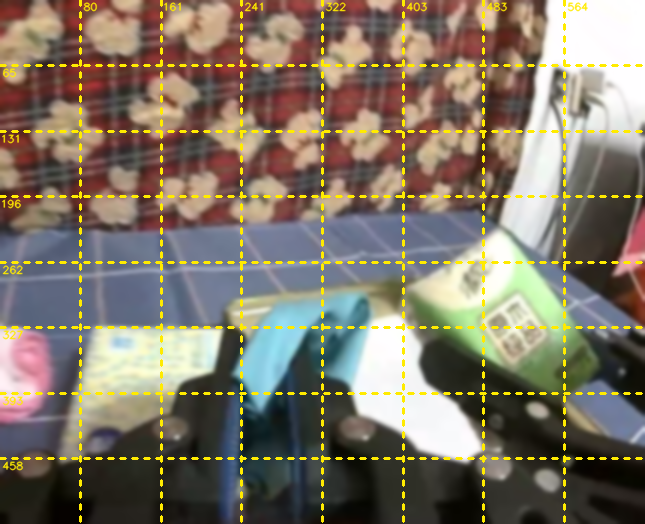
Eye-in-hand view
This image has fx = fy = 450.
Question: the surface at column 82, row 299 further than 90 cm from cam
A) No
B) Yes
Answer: A) No

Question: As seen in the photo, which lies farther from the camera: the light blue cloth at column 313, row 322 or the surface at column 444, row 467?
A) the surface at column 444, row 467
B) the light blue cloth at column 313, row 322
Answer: B) the light blue cloth at column 313, row 322

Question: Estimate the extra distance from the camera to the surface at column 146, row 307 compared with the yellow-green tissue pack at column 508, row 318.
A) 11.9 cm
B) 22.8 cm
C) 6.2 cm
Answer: B) 22.8 cm

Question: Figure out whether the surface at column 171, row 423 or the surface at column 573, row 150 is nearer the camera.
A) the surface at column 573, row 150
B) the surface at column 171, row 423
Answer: B) the surface at column 171, row 423

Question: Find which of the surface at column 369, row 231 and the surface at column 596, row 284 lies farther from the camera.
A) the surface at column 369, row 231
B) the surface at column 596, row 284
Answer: B) the surface at column 596, row 284

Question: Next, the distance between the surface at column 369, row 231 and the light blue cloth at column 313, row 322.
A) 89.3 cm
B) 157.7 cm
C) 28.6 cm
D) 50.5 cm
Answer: D) 50.5 cm

